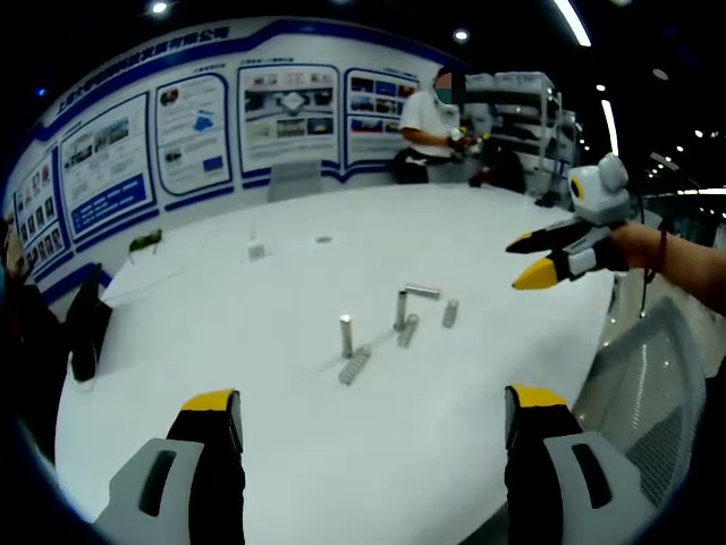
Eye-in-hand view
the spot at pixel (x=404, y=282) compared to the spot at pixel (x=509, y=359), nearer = spot at pixel (x=509, y=359)
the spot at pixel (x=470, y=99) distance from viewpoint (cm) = 217.2
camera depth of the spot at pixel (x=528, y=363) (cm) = 25.2
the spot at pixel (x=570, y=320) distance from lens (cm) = 31.2
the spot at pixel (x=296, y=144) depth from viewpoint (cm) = 190.3
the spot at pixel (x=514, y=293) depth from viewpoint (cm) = 39.0
